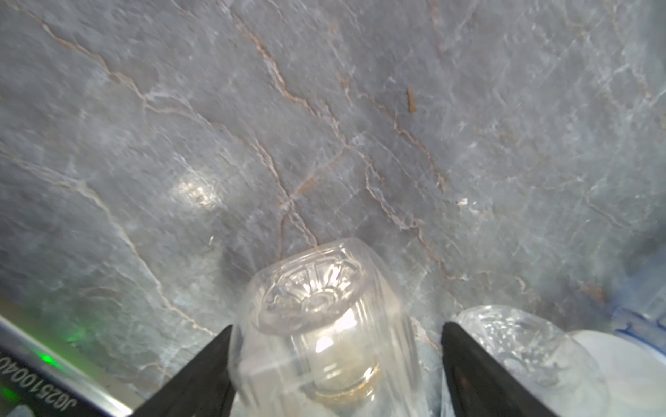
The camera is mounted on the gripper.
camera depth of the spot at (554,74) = 12.6 centimeters
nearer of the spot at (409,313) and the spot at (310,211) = the spot at (310,211)
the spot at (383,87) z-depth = 11.1 centimeters
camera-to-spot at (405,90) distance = 11.4 centimeters
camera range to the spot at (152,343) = 11.6 centimeters
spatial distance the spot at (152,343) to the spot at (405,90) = 17.0 centimeters
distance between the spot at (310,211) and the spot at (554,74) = 14.8 centimeters
